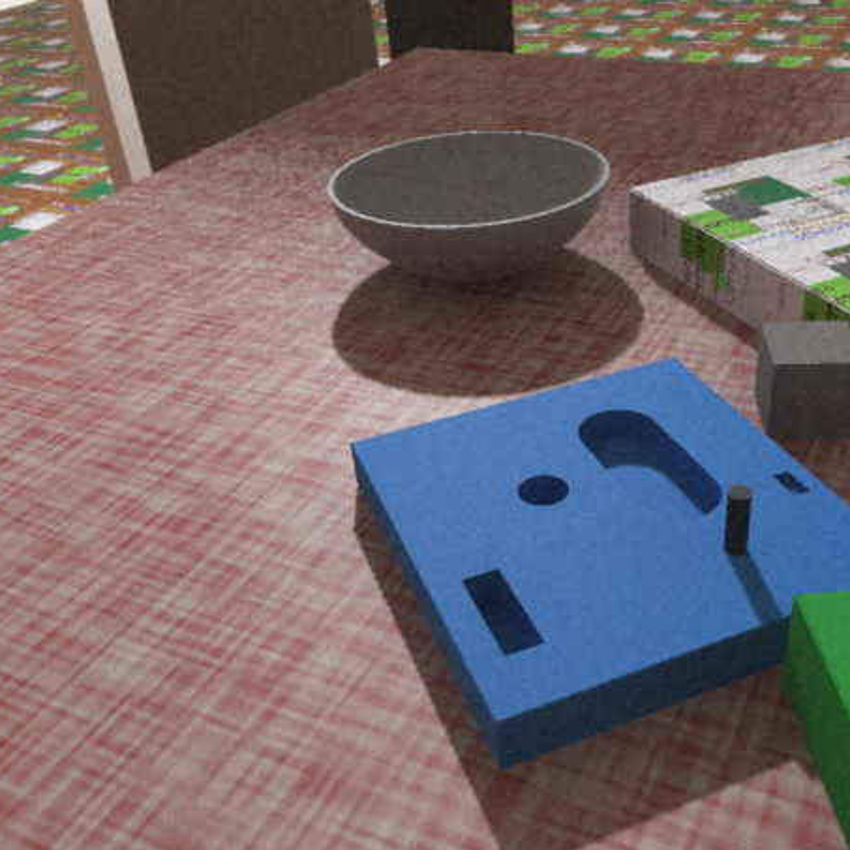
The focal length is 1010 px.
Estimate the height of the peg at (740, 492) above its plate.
Approximately 2cm
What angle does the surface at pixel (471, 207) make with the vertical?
Approximately 54°
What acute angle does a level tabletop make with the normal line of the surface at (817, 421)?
Approximately 0°
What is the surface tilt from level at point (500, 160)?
Approximately 61°
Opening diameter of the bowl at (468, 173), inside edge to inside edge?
Approximately 14cm
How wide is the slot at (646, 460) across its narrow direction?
Approximately 3cm
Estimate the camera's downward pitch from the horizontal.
Approximately 32°
